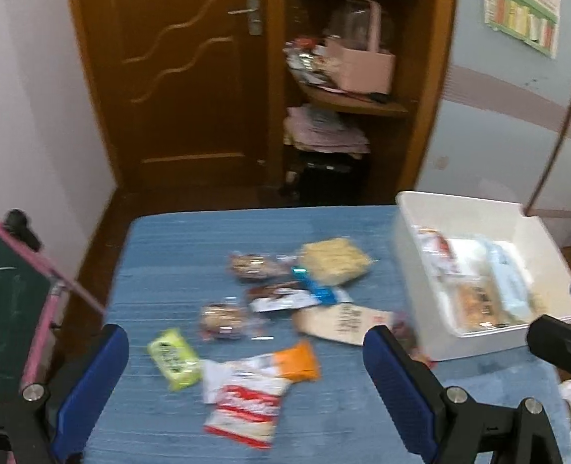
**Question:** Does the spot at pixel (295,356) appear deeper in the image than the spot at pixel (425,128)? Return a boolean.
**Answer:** False

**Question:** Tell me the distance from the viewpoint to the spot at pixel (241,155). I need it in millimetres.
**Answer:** Its depth is about 1553 mm.

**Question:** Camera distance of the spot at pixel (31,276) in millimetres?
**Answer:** Looks like 461 mm.

